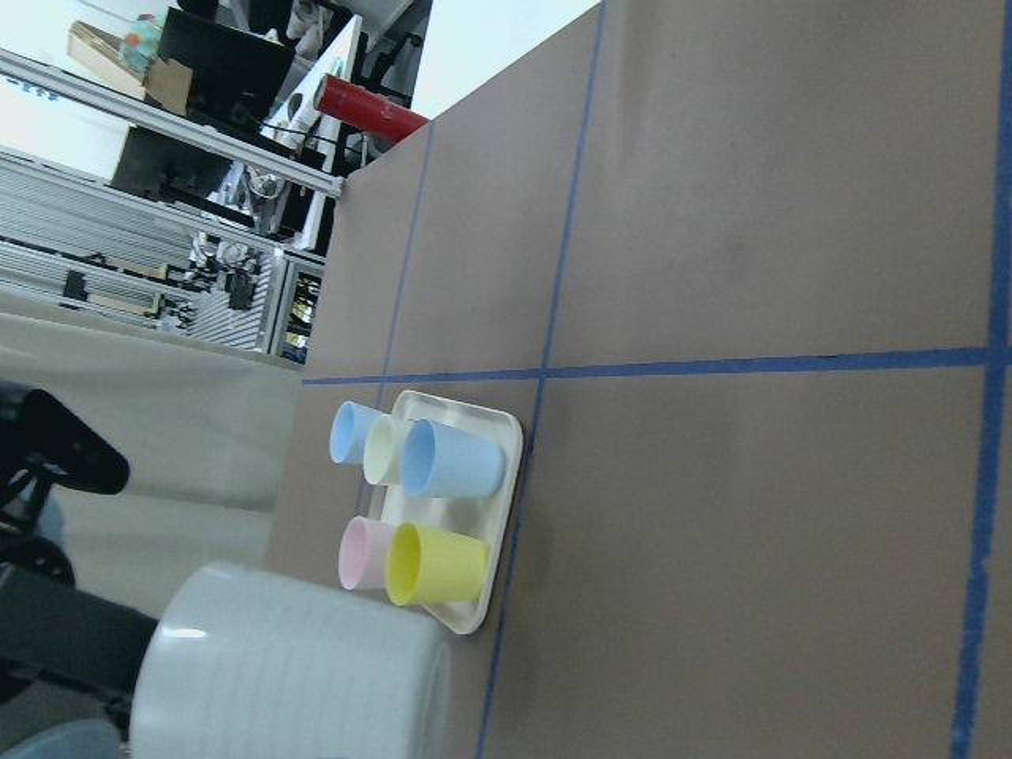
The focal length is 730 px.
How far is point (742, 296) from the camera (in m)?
0.515
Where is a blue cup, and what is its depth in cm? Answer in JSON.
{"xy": [448, 462], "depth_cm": 67.3}
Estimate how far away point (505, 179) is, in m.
0.858
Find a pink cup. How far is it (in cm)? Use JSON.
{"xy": [367, 538], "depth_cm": 75.1}
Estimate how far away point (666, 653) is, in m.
0.501
